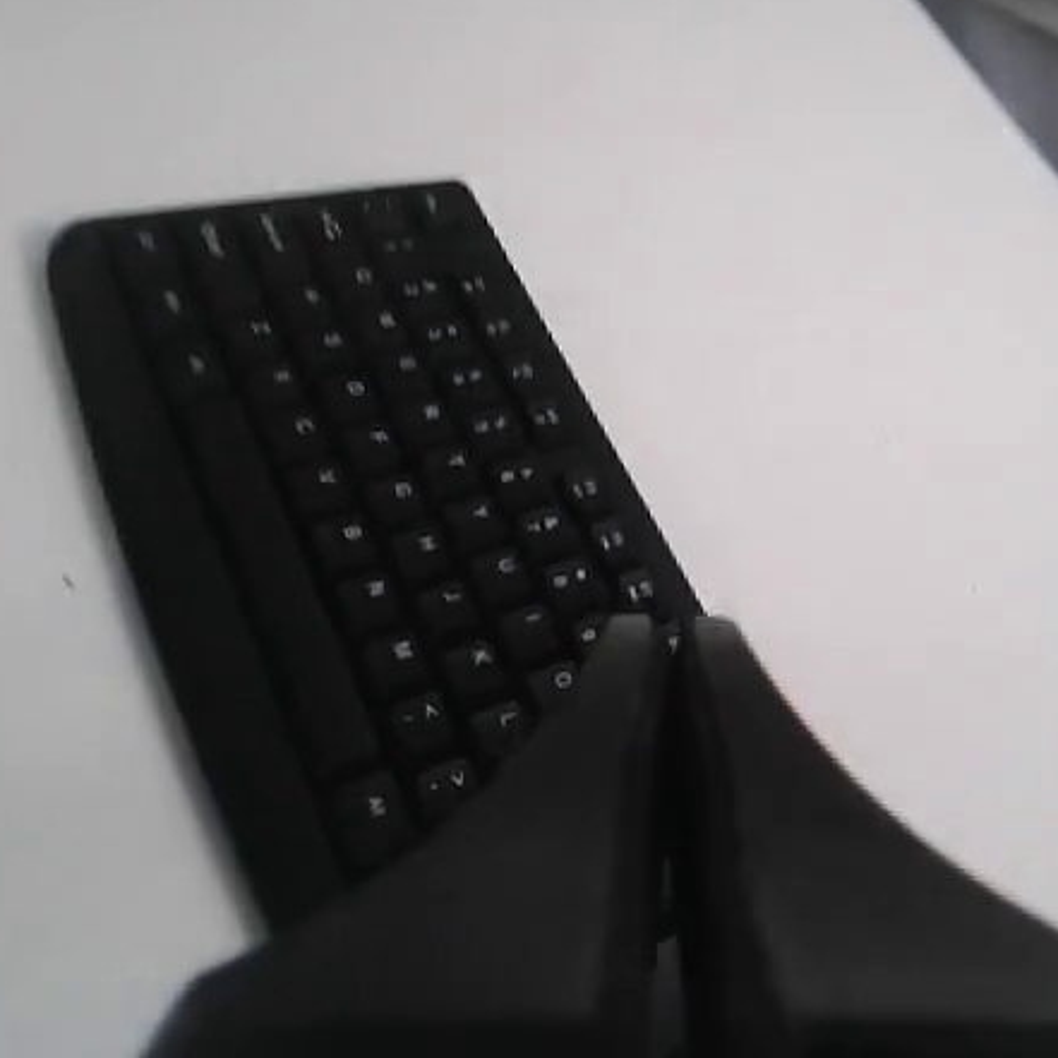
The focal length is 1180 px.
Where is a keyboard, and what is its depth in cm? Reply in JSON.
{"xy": [382, 519], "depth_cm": 34.1}
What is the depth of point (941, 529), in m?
0.453
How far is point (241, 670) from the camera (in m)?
0.307
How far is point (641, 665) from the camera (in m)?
0.102
